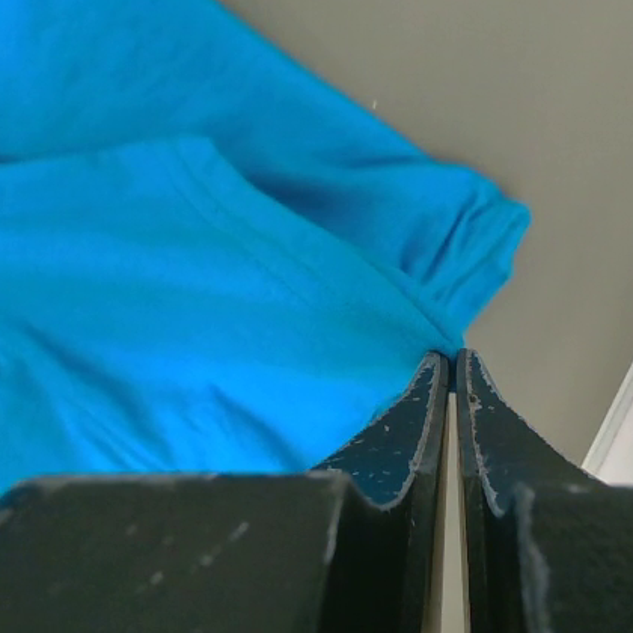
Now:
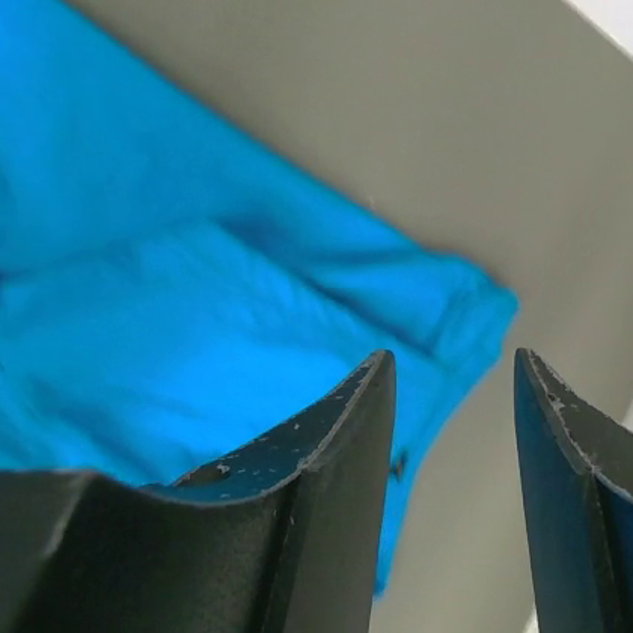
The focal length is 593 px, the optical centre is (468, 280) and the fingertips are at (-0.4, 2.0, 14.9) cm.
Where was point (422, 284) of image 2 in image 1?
[429, 194]
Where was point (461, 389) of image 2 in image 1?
[472, 308]
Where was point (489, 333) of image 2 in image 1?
[500, 248]
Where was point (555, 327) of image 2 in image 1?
[566, 249]
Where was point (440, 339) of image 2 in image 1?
[450, 251]
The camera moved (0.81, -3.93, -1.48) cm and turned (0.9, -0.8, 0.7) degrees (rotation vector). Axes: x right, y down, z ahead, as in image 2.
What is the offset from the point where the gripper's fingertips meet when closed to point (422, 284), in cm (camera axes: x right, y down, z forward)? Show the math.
Match in image 1: (429, 194)
Lens distortion: small
Without the rotation = (429, 194) rotated by (-0.9, 0.8, -0.7) degrees = (436, 204)
Shift in y = 204 - 284 = -80 px
Pixels from centre = 204 - 280 = -76 px
Depth = (focal length * move down - pixels from centre * move ahead) / shift = (593 * (-3.93) - (-76) * (-1.48)) / (-80) = (-2330.49 - 112.48) / (-80) = -2442.97 / (-80) = 30.5 cm
Right of the camera = (x - centre x) * depth / focal length = (422 - 468) * 30.5 / 593 = -2.4 cm
Down from the camera = (y - centre y) * depth / focal length = (284 - 280) * 30.5 / 593 = 0.2 cm
Offset = (right, down, depth) - fingertips = (-2.4, 0.2, 30.5) - (-0.4, 2.0, 14.9) = (-2.0, -1.8, 15.6) cm
Between the fingers? no
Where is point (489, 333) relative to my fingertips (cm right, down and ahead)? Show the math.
Match in image 1: (500, 248)
Lens distortion: small
Without the rotation = (500, 248) rotated by (-0.9, 0.8, -0.7) degrees = (508, 257)
Shift in y = 257 - 333 = -76 px
Pixels from centre = 257 - 280 = -23 px
Depth = (focal length * move down - pixels from centre * move ahead) / shift = (593 * (-3.93) - (-23) * (-1.48)) / (-76) = (-2330.49 - 34.04) / (-76) = -2364.53 / (-76) = 31.1 cm
Right of the camera = (x - centre x) * depth / focal length = (489 - 468) * 31.1 / 593 = 1.1 cm
Down from the camera = (y - centre y) * depth / focal length = (333 - 280) * 31.1 / 593 = 2.8 cm
Offset = (right, down, depth) - fingertips = (1.1, 2.8, 31.1) - (-0.4, 2.0, 14.9) = (1.5, 0.8, 16.2) cm
Between the fingers? no
